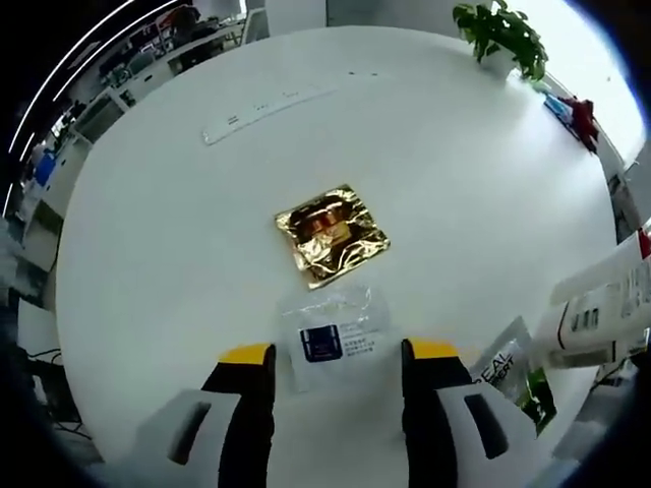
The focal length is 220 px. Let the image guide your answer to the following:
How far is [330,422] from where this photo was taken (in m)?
0.101

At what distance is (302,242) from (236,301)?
0.062m

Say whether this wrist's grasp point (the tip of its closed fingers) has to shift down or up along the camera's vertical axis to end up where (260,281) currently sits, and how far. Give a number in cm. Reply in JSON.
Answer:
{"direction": "up", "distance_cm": 2.5}

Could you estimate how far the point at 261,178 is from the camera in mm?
175

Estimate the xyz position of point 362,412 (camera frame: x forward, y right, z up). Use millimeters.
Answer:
(103, 20, -105)

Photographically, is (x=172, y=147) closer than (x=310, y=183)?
No

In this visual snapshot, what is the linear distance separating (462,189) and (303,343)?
0.181 meters

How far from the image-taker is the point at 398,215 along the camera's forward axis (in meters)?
0.156

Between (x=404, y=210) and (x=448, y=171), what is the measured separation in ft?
0.236

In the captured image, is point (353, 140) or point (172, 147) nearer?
point (353, 140)

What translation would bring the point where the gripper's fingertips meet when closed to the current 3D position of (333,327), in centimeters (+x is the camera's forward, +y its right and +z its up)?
(0.2, 0.4, -0.1)

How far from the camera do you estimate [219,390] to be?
0.190 feet

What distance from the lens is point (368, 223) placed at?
0.503ft

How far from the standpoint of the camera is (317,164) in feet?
0.587

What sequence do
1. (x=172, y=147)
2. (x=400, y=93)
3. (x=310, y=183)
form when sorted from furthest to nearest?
(x=400, y=93) → (x=172, y=147) → (x=310, y=183)

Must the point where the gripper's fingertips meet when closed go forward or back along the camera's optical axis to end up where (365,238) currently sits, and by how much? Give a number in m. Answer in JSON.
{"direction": "forward", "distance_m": 0.025}

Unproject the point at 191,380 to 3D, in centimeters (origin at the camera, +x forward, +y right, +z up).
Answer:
(10.9, -10.1, -10.0)

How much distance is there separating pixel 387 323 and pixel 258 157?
0.590 ft

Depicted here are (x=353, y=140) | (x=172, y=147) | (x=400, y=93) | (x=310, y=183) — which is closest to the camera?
(x=310, y=183)

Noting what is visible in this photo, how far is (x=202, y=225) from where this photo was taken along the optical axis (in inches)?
6.27

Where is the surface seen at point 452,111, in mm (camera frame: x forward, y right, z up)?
(222, 169, 184)

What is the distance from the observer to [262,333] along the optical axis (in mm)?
125

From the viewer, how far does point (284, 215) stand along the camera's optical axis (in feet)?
0.520

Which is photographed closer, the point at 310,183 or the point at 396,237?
the point at 396,237

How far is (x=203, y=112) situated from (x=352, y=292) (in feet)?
1.079

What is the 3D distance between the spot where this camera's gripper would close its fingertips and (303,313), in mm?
17

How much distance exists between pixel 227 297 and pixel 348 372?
0.311 feet
